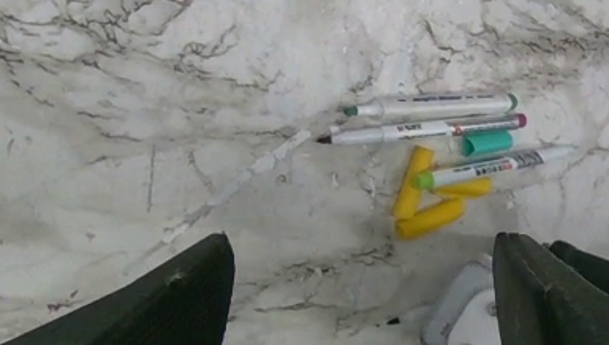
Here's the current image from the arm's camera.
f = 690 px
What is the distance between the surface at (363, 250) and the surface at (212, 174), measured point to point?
9.8 centimetres
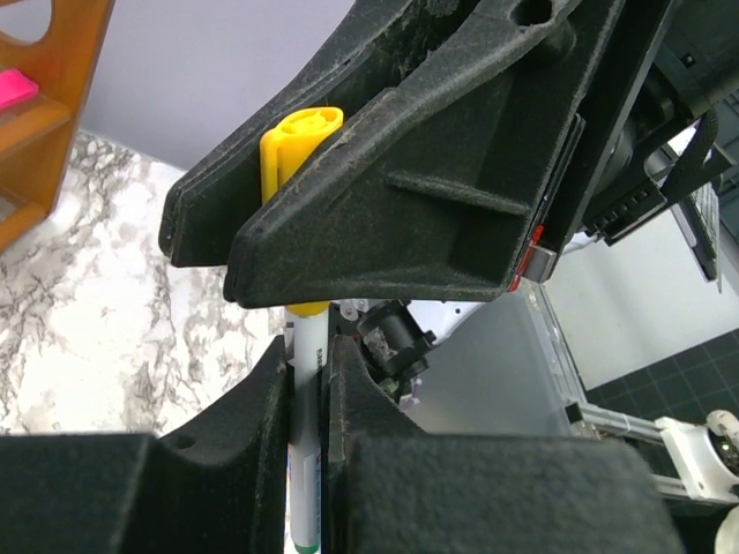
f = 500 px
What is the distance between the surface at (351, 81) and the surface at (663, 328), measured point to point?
254.1 centimetres
